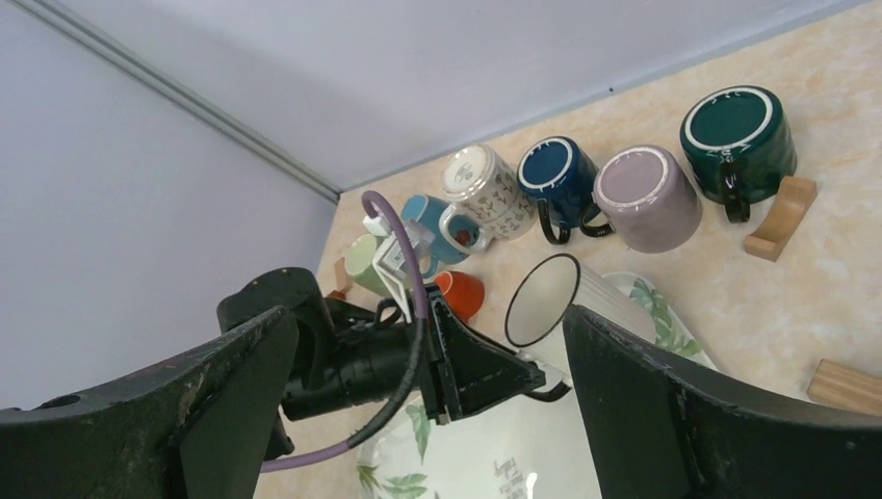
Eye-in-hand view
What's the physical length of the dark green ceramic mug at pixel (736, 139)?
11.4 centimeters
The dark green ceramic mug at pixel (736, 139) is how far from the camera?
39.6 centimeters
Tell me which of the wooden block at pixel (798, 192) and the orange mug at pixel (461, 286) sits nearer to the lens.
the wooden block
